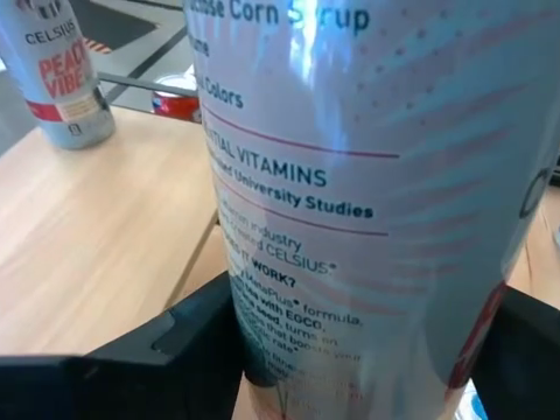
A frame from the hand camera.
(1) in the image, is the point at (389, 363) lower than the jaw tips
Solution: yes
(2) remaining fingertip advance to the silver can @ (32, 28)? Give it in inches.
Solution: around 7.2 in
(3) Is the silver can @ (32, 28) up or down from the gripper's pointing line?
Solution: up
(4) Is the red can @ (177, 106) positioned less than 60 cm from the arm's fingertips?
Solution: yes
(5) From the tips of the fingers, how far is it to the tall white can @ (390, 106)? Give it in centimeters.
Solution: around 7.2 cm
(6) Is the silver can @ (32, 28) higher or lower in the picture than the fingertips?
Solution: higher
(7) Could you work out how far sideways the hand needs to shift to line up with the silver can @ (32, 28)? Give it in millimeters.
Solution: 204 mm left
